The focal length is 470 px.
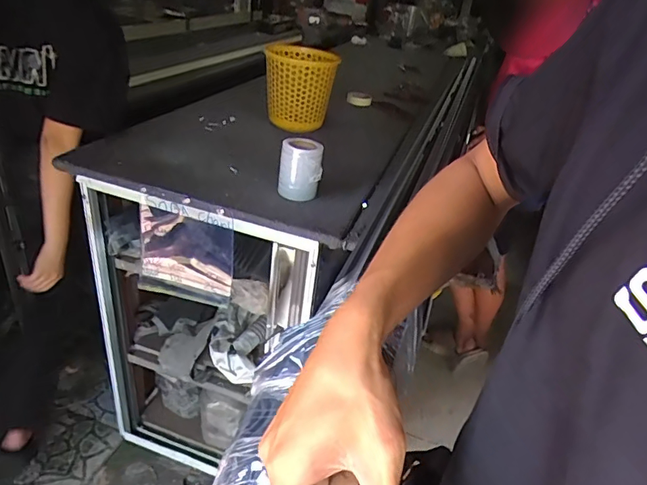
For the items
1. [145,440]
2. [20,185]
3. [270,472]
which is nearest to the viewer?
[270,472]

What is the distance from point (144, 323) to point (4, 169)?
49.8 centimetres

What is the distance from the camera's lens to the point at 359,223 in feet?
2.851

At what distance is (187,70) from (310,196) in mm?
1185

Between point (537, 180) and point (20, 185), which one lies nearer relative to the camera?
point (537, 180)

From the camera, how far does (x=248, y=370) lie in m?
1.150

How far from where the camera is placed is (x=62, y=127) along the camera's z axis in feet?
2.978

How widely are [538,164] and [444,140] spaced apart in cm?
86.0

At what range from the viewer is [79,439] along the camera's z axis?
58.56 inches

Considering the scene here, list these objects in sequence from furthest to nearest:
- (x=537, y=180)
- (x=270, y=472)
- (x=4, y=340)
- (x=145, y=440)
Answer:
(x=4, y=340) → (x=145, y=440) → (x=537, y=180) → (x=270, y=472)

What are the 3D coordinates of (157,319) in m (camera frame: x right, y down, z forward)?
(-0.445, 0.205, 1.260)

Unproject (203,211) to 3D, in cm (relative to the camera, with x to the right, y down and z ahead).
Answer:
(-22.2, -5.7, 87.0)

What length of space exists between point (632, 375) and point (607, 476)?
0.168 feet

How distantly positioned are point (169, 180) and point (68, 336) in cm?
105.0

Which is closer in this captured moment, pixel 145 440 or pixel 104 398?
pixel 145 440

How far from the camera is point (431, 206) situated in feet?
1.334

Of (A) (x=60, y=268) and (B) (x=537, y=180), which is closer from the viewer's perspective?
(B) (x=537, y=180)

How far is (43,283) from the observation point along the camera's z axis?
42.08 inches

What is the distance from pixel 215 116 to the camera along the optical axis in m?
1.225

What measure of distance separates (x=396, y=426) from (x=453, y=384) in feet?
5.683

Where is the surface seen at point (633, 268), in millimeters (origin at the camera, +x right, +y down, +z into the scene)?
(141, 12, 214)

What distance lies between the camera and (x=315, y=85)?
1182mm

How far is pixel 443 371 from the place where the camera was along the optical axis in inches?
73.03
